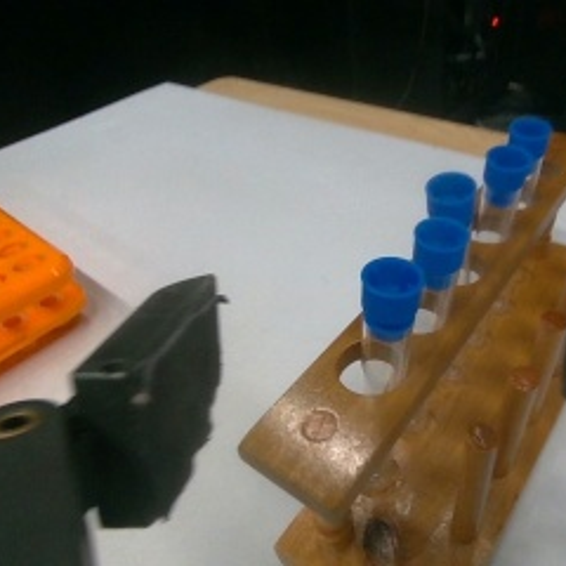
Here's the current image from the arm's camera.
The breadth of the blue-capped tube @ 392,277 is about 0.013 meters.
